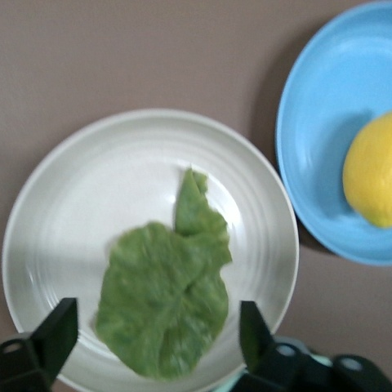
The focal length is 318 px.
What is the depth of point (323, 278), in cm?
26.1
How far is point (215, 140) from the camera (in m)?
0.21
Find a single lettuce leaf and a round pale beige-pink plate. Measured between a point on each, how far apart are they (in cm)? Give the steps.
Single lettuce leaf: at (164, 303), depth ~ 22.1 cm
Round pale beige-pink plate: at (78, 196), depth ~ 20.7 cm
Difference in the image plane ~ 9.3 cm
Depth difference = 22.1 - 20.7 = 1.4 cm
Distance = sqrt(difference in the image plane**2 + depth difference**2) = sqrt(9.3**2 + 1.4**2) = 9.4 cm
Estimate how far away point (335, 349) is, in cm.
26.9
